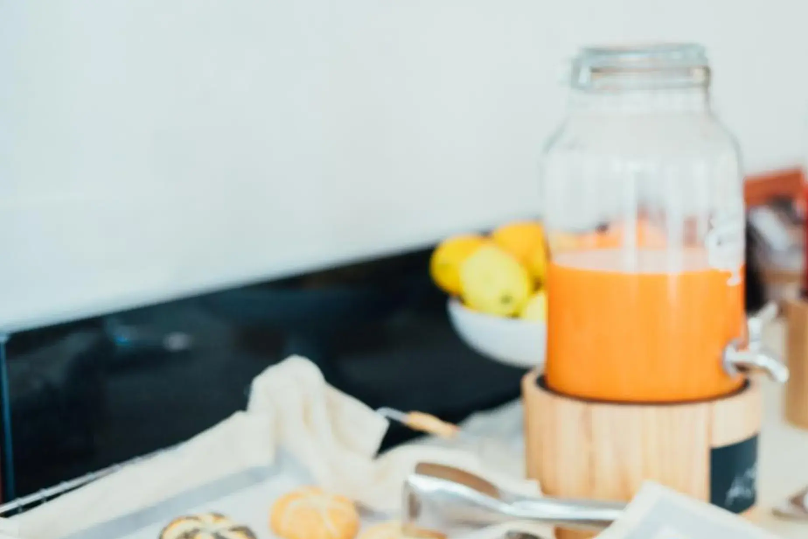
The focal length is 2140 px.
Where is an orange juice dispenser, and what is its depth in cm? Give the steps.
Location: (646, 289)
Opposite edges: (642, 45), (649, 477)
Apparent span = √((649 − 642)² + (477 − 45)²) = 432 px
Physical span ≈ 35.5 cm
Depth = focal length × physical span / apparent span = 2140 × 35.5 / 432 = 175.9 cm
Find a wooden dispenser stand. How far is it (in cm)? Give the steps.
Location: (643, 446)
Opposite edges: (525, 438), (756, 451)
Apparent span = √((756 − 525)² + (451 − 438)²) = 231 px
Physical span ≈ 18.9 cm
Depth = focal length × physical span / apparent span = 2140 × 18.9 / 231 = 175.1 cm
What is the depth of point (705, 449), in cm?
175.4
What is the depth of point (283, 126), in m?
1.920
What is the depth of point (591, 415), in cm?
174.6
